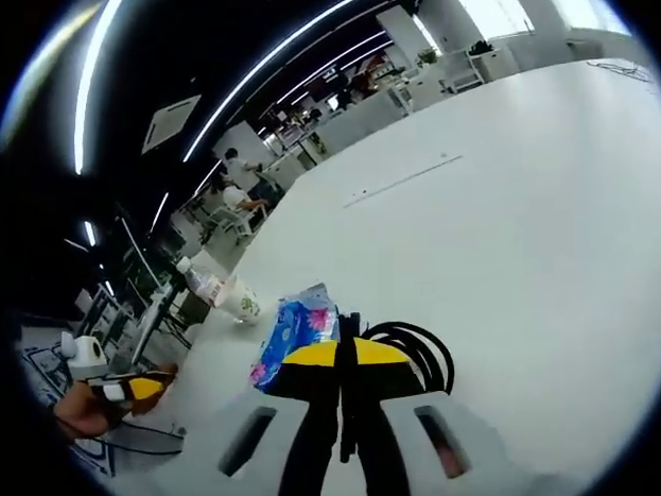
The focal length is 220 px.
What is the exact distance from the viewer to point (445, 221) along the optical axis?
275 millimetres

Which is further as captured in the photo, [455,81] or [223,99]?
[223,99]

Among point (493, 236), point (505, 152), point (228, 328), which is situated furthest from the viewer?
point (228, 328)

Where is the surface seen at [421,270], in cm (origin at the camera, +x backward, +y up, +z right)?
(-24.9, -2.7, 10.7)

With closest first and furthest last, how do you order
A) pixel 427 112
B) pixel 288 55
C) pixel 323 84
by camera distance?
1. pixel 427 112
2. pixel 323 84
3. pixel 288 55

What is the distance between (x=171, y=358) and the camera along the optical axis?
42.02 inches

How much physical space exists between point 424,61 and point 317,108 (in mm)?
2876

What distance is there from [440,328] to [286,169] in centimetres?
380.8

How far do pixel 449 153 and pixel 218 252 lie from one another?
495.1 cm

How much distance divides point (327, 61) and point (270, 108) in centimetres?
250.5

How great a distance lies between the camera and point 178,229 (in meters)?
4.644

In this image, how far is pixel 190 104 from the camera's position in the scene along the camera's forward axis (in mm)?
2335

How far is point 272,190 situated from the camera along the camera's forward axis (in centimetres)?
367.1

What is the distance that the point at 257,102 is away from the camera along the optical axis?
422.1 cm

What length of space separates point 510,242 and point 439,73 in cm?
326.9

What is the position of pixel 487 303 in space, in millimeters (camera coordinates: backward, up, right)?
(-166, -52, 143)

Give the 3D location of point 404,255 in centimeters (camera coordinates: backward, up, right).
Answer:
(-28.4, -1.0, 9.7)

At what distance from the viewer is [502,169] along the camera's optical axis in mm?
257

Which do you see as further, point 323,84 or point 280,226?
point 323,84

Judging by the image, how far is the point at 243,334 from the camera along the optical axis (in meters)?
0.394

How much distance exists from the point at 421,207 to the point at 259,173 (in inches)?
144.51

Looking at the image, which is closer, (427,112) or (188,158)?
(427,112)

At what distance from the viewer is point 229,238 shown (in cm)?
457.4
